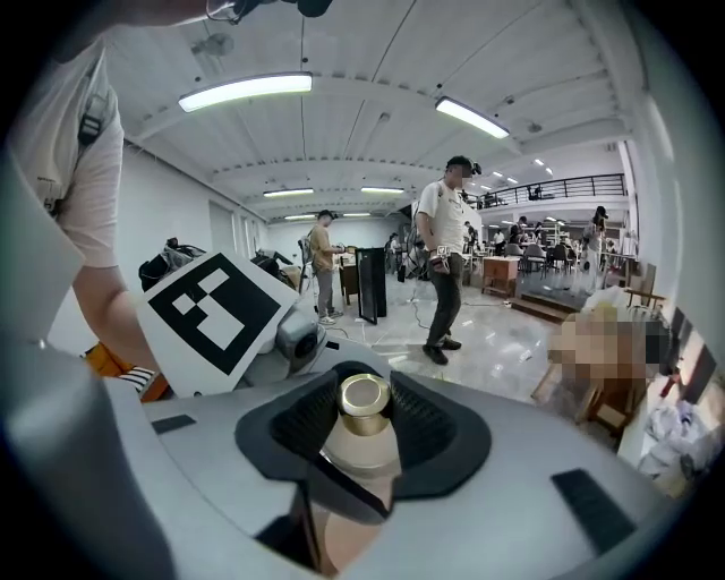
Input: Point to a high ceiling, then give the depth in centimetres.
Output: 374,135, 220 cm
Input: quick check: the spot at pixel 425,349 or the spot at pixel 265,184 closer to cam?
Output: spot at pixel 425,349
